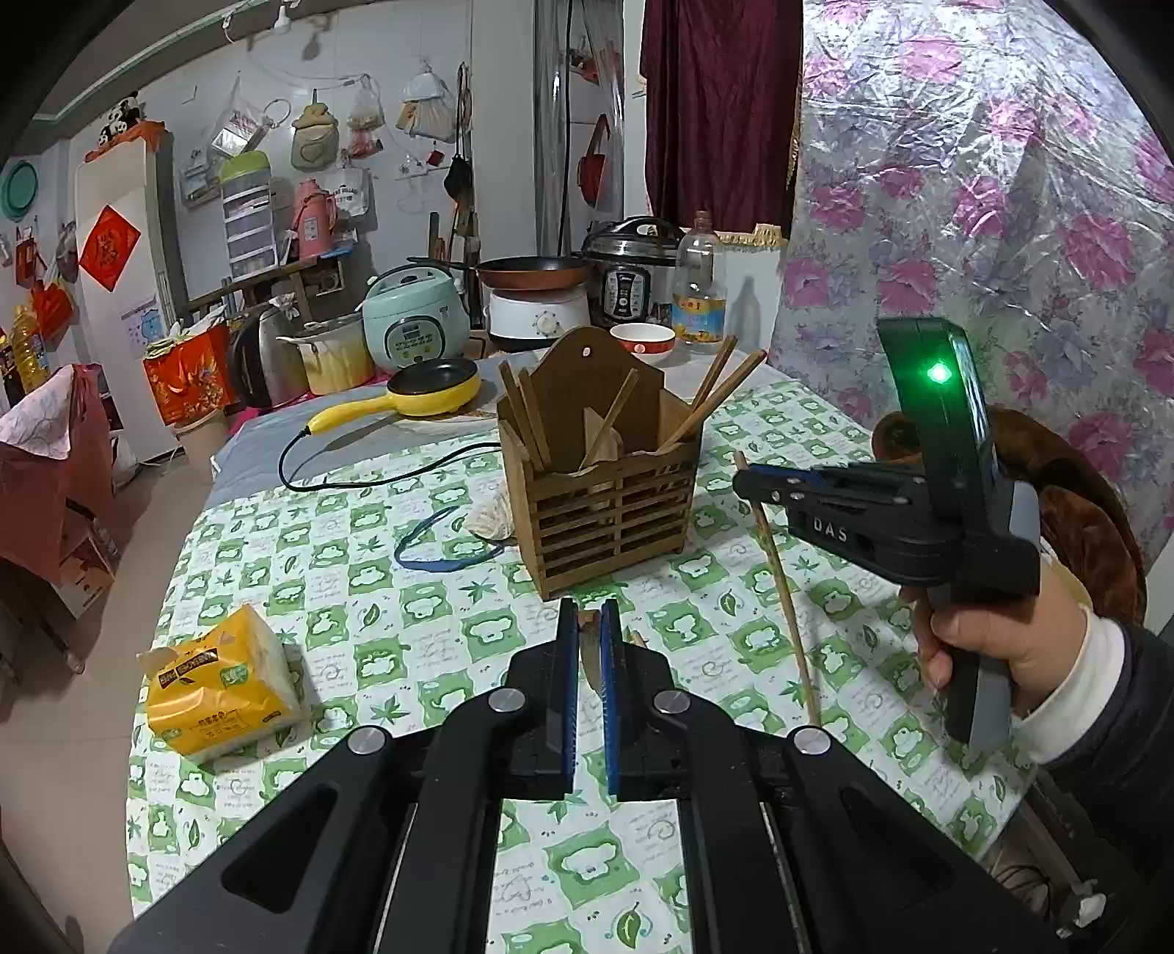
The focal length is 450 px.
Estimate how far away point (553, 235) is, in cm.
196.9
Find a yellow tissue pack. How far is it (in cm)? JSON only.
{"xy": [246, 697], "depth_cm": 21.8}
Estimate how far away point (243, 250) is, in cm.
128.1
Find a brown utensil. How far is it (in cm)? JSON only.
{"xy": [752, 362], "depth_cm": 27.8}
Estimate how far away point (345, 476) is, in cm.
50.9
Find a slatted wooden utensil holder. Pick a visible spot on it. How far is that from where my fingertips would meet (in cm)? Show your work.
Where the fingertips would meet: pixel (588, 617), depth ≈ 13.1 cm
Slatted wooden utensil holder: pixel (609, 514), depth ≈ 34.5 cm
Forward = object depth - fingertip depth = 34.5 - 13.1 = 21.4 cm
Right of the fingertips ≈ 1.5 cm
Down from the fingertips ≈ -2.4 cm
Distance = sqrt(forward^2 + right^2 + down^2) = sqrt(21.4^2 + 1.5^2 + (-2.4)^2) = 21.6 cm
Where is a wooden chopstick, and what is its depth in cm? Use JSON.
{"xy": [605, 428], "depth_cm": 29.3}
